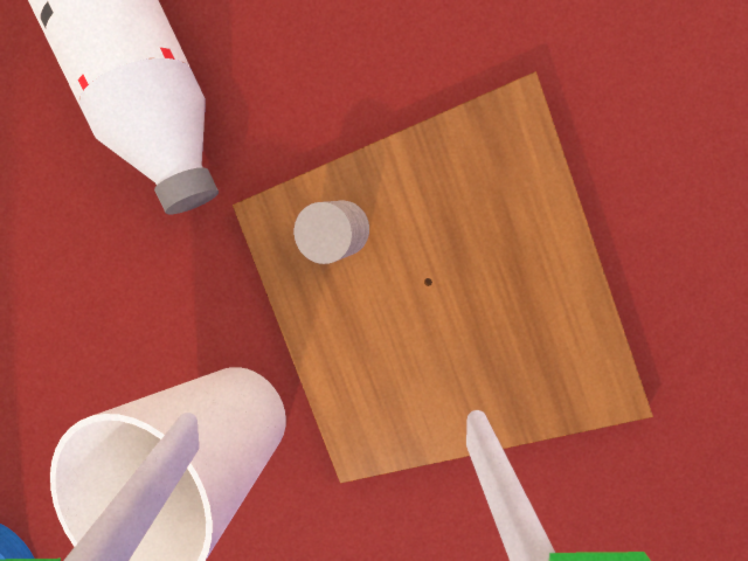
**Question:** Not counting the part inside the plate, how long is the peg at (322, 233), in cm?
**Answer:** 3

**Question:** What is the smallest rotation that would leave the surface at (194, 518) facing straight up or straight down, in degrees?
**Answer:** 82

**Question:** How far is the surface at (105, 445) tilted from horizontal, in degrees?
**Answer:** 82

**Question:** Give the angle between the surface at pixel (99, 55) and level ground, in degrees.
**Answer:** 15

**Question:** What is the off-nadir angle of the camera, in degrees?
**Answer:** 19

